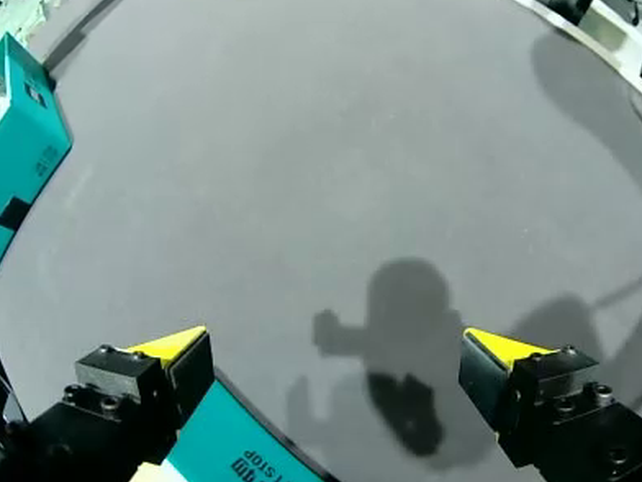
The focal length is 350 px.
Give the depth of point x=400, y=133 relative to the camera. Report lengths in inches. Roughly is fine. 13 inches
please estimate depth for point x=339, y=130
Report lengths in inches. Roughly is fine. 14 inches
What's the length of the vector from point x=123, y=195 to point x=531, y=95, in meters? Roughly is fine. 0.51 meters
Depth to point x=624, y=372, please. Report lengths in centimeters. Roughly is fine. 24 centimeters
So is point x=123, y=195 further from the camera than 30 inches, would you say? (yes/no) no
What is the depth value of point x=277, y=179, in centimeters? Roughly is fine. 35 centimeters
